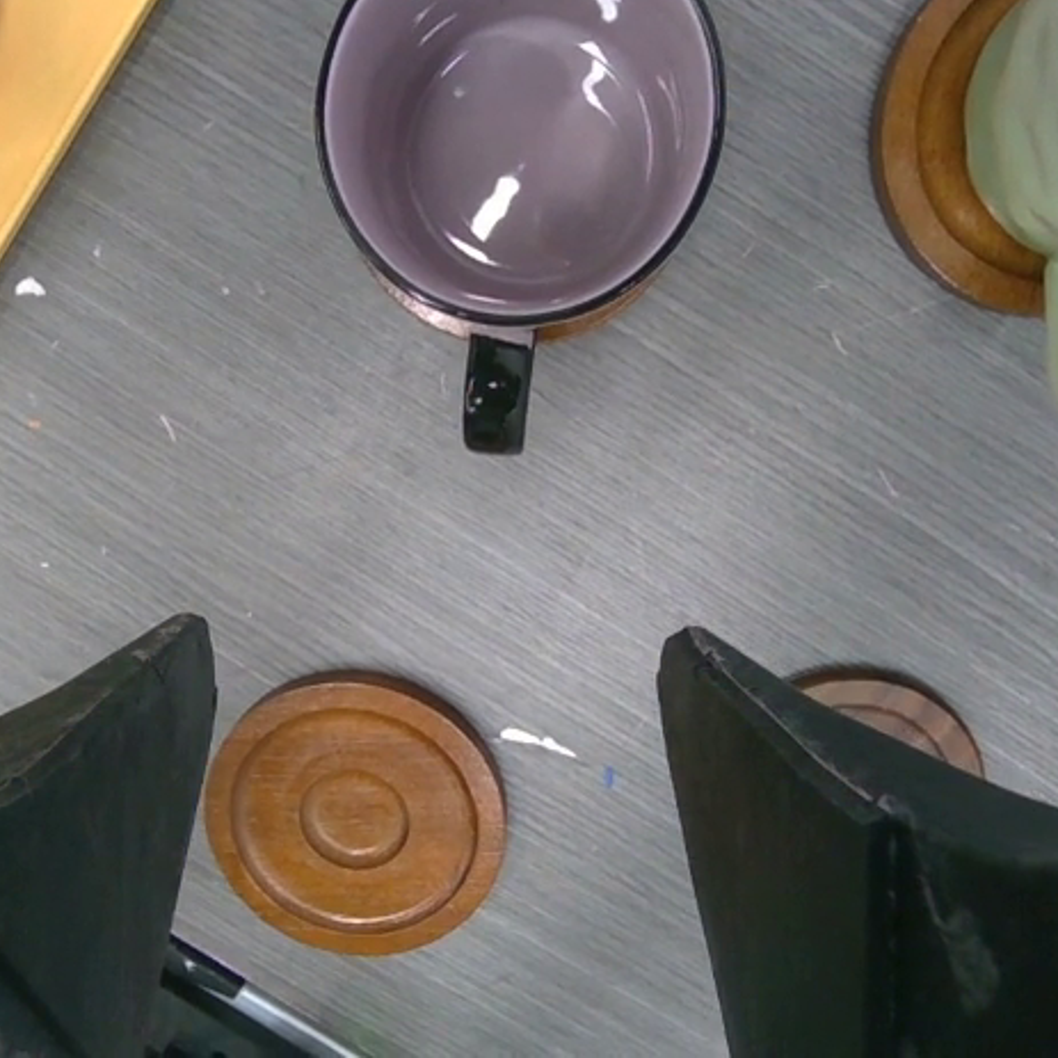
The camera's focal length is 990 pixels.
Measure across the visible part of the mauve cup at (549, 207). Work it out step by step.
True size ≈ 8.0 cm
Opposite edges: (334, 207), (698, 207)
Size in pixels = 698 − 334 = 364 px
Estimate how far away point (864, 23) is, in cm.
28.5
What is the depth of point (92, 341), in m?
0.332
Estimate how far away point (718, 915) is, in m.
0.117
